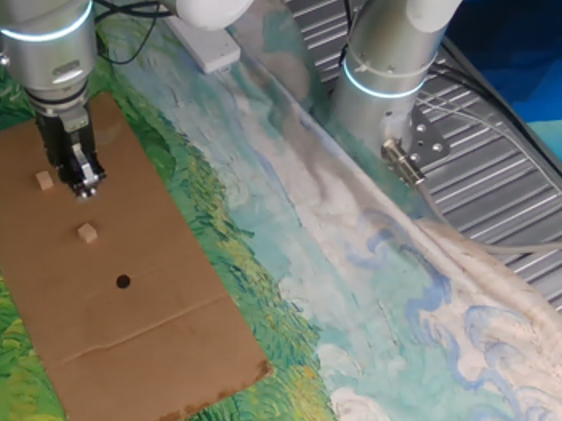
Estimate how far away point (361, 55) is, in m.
1.048
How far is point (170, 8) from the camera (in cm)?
65.0
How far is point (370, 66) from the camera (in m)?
1.048
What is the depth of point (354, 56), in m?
1.064
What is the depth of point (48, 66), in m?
0.715
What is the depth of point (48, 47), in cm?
69.5
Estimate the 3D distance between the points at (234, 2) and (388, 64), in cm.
45.3
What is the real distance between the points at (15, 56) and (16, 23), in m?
0.050
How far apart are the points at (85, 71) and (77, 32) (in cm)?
5.4
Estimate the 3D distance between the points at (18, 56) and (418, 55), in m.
0.575
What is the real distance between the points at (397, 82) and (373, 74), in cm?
3.7
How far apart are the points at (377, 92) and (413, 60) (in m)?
0.076
